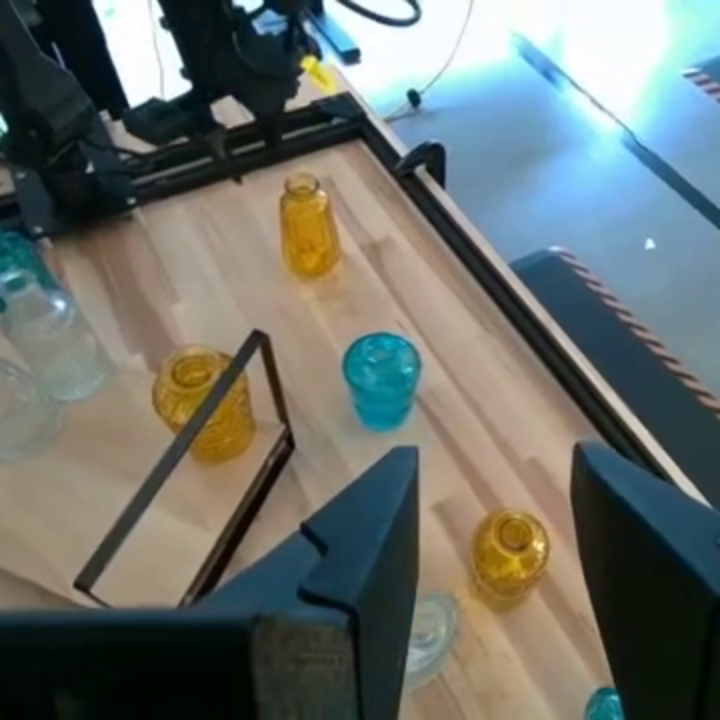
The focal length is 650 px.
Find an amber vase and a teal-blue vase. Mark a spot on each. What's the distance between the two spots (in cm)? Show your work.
Amber vase: pixel (311, 239), depth ≈ 70.7 cm
Teal-blue vase: pixel (5, 251), depth ≈ 62.3 cm
Offset in the image plane ≈ 28.3 cm
Depth offset = 70.7 - 62.3 = 8.4 cm
Total distance = √(offset in the image plane² + depth offset²) = √(28.3² + 8.4²) = 29.5 cm
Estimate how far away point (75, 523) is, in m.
0.522
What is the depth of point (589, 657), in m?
0.524
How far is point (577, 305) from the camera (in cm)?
185.0
